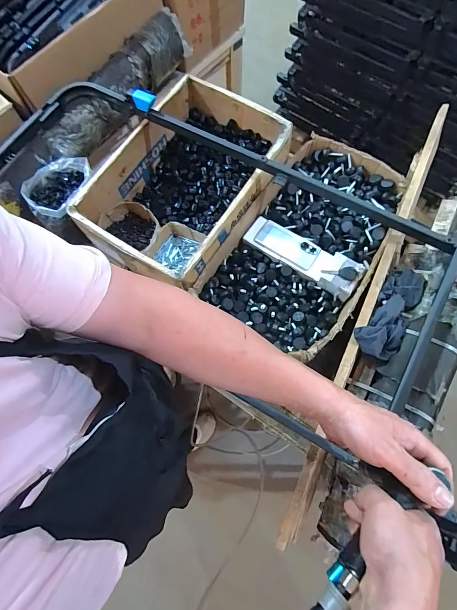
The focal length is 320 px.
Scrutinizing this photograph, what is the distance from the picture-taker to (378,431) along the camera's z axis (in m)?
0.35

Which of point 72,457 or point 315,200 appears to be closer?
point 72,457

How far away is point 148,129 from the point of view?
87.0 cm

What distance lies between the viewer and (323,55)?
4.568ft

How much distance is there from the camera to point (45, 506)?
25.9cm

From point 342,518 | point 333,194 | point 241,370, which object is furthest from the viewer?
point 333,194

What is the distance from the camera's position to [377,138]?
1.55 metres

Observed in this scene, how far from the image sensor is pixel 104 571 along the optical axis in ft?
1.13

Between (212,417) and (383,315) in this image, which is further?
(212,417)

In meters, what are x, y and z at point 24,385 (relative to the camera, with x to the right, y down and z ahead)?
(-0.180, 0.071, 0.283)

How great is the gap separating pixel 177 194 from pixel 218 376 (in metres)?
0.71

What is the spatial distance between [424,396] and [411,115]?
4.181 ft

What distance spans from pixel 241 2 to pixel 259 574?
2153 mm

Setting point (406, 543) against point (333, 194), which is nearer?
point (406, 543)

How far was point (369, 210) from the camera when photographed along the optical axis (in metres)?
0.70

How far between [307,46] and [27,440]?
174.3 centimetres

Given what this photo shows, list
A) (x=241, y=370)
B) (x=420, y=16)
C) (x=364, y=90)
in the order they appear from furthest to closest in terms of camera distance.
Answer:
1. (x=364, y=90)
2. (x=420, y=16)
3. (x=241, y=370)

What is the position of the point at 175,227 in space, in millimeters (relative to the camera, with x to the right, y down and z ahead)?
(-143, -208, 865)

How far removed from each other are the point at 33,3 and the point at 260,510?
195.6cm

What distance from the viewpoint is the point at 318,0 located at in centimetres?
123.7

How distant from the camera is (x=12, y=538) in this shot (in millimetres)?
231

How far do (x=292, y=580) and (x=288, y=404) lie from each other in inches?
47.96

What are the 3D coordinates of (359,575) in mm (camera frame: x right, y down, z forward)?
(124, 257, 304)
